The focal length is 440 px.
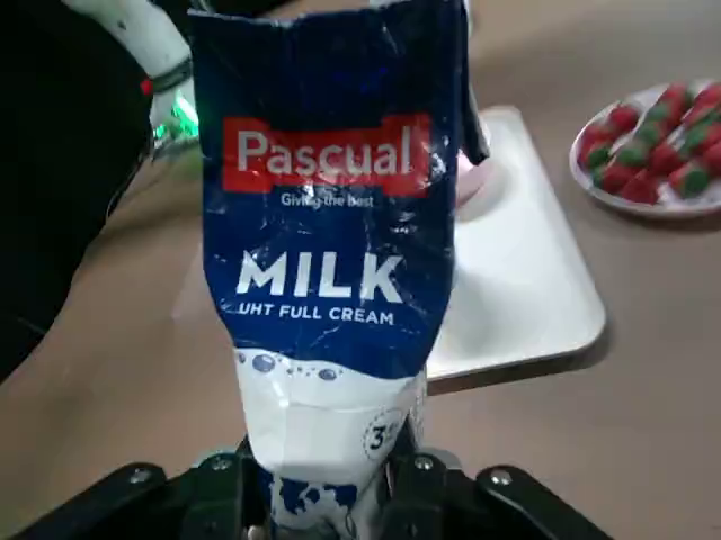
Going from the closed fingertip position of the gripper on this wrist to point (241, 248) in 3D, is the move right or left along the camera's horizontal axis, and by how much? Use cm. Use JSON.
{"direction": "left", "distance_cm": 2.0}

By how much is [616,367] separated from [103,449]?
554mm

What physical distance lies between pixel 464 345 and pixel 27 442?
59.2cm

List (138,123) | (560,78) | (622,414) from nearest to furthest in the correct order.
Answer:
(622,414) → (560,78) → (138,123)

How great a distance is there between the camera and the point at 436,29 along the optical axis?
3.44 inches

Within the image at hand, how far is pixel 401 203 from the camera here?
0.10m

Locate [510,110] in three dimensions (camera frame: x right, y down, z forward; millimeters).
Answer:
(198, -215, 578)

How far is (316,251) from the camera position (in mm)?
103

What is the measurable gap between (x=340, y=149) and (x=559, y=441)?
31.5 cm

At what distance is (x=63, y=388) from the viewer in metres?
0.62

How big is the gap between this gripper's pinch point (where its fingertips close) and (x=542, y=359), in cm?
26.6

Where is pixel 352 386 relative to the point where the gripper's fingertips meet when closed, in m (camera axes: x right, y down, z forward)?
(0.006, -0.029, -0.057)

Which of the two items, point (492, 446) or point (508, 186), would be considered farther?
point (508, 186)

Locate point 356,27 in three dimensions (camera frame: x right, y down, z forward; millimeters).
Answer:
(-1, -50, 89)

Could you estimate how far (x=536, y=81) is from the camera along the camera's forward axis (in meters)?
0.62

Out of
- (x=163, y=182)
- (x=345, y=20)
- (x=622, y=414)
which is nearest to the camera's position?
(x=345, y=20)

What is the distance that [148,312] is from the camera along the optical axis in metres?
0.65

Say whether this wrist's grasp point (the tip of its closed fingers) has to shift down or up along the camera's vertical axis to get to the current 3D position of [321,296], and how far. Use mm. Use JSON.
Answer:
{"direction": "up", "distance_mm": 49}

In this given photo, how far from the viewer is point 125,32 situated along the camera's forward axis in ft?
2.75

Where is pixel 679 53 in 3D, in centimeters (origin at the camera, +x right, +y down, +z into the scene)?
(39.0, -26.9, 53.2)

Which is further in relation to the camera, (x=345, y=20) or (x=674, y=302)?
(x=674, y=302)

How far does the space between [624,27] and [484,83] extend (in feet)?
0.65

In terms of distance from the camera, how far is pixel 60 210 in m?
0.85

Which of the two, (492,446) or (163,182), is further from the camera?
(163,182)

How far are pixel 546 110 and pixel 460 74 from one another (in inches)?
21.74

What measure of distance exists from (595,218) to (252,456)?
1.400 feet

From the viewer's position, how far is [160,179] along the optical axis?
37.51 inches
